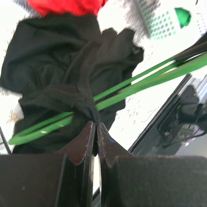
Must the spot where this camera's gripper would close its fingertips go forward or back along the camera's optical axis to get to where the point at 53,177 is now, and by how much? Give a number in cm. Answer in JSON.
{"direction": "back", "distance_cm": 11.4}

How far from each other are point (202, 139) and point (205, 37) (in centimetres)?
49.1

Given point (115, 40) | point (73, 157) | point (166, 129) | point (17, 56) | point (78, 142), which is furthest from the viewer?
point (166, 129)

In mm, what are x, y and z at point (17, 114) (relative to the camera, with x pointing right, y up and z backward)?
(-147, -19, -280)

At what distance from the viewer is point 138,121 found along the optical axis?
426 mm

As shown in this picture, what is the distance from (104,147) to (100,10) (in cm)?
35.6

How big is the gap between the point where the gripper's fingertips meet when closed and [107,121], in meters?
0.197

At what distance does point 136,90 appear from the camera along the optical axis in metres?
0.167

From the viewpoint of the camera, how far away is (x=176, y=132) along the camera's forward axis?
494 mm

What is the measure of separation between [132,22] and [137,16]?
2.5 centimetres

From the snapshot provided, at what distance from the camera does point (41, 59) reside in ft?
0.922

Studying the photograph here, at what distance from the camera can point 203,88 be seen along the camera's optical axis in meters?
0.580

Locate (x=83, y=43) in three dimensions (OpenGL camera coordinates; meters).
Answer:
(-0.036, 0.109, -0.305)

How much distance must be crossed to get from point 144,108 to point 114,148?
36.4 cm

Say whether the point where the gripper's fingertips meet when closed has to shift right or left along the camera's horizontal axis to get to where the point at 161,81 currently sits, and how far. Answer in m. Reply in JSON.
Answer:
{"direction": "right", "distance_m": 0.060}

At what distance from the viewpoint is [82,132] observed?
11.2 cm

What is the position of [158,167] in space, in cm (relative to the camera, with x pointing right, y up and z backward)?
(1.1, -1.2, -3.2)

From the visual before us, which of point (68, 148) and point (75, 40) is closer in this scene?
point (68, 148)

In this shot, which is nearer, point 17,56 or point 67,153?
point 67,153

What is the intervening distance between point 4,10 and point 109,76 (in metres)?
0.207

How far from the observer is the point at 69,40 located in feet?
0.932

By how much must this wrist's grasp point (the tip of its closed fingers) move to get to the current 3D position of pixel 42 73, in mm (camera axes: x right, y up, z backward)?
(-92, 68, -122)

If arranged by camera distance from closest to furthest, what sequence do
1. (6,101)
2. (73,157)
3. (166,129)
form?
1. (73,157)
2. (6,101)
3. (166,129)

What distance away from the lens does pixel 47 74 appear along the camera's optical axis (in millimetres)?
275

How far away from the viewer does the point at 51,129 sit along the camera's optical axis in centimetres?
17.4

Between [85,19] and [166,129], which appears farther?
[166,129]

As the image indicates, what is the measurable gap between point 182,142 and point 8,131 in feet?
1.543
